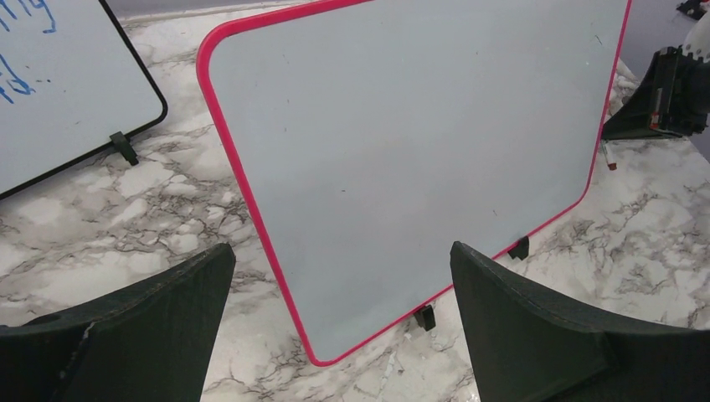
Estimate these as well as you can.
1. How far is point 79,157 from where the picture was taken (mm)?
383
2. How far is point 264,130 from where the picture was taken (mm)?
218
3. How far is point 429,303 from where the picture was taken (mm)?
416
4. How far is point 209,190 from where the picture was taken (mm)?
423
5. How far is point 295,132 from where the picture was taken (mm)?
230
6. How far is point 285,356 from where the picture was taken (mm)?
366
